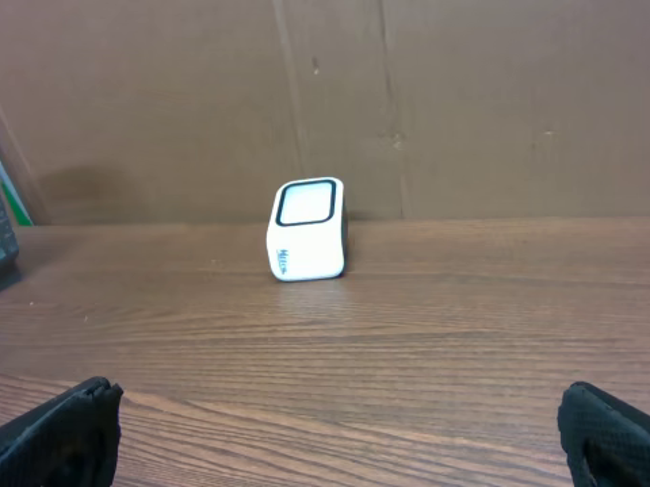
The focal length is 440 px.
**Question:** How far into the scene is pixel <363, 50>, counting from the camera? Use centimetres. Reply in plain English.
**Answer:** Roughly 56.3 cm.

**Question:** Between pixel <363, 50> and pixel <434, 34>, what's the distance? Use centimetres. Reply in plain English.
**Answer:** It's about 9.1 cm.

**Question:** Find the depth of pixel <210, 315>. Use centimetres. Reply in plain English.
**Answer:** 49.6 cm.

